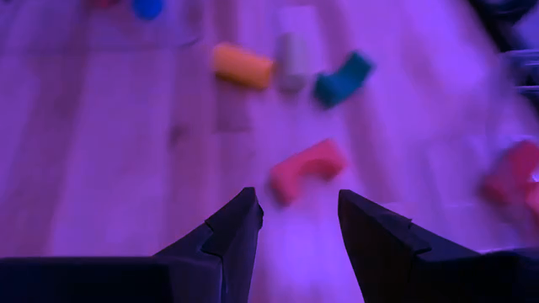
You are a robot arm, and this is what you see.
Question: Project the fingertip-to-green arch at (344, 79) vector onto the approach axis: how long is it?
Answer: 20.1 cm.

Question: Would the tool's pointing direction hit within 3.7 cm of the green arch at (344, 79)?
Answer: No.

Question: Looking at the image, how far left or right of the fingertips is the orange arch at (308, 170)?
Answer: Right 1.7 cm.

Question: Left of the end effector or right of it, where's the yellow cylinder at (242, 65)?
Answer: Left.

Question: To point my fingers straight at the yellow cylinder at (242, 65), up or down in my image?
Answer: Up.

